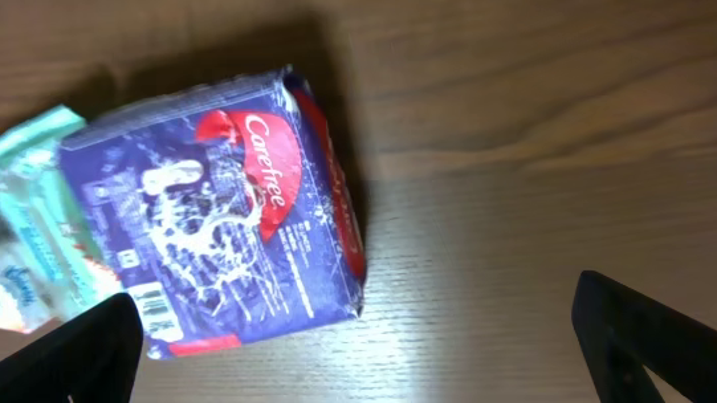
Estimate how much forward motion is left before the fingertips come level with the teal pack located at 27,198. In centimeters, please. Looks like 11.3 centimeters.
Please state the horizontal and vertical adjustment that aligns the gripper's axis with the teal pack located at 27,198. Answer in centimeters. It's 15.8 centimeters to the left and 3.3 centimeters down.
